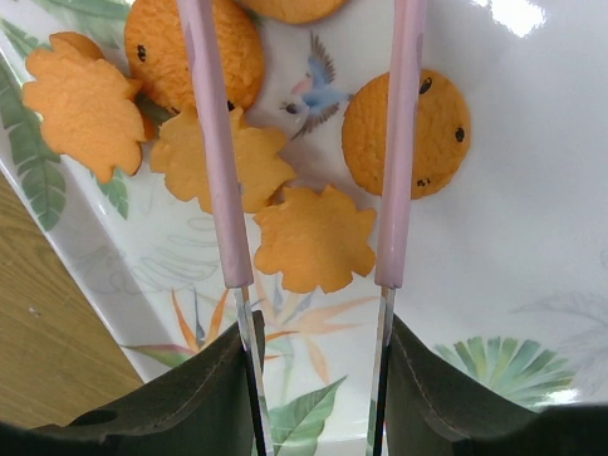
> Could you work out the distance between point (578, 338) and point (70, 407) in millimeters?
249 mm
> Measure point (230, 353) to point (568, 387), straight line. Measure in millimeters.
170 mm
> How far off is point (557, 337) from whoever took this picture in millimeters?
193 mm
> Which is closer to where the photo was taken from, point (70, 407) or point (573, 122)?
point (573, 122)
> Measure point (573, 122) to point (25, 186), straight line. Measure in millimeters.
184 mm
> How far away from the viewer does point (568, 387) sit in millimeters?
206 mm
> What is the distance between the camera and point (578, 338) in millimeters?
191 mm
